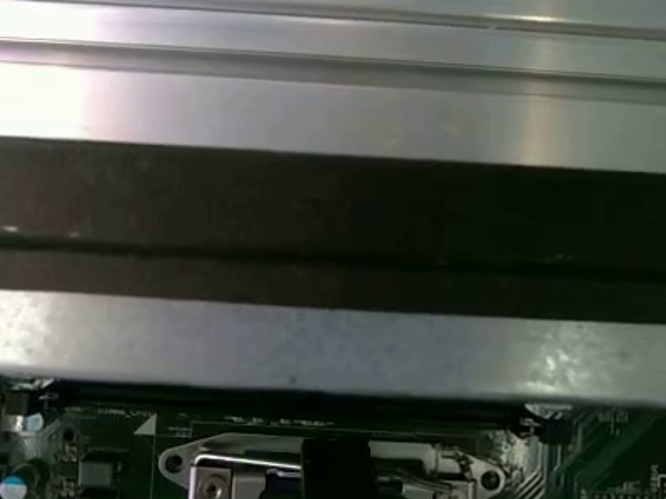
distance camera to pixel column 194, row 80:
9 in.
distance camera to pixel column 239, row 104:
9 in.
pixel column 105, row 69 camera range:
9 in.
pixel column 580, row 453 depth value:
8 in.
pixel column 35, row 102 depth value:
9 in.
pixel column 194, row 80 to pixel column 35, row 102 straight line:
2 in.
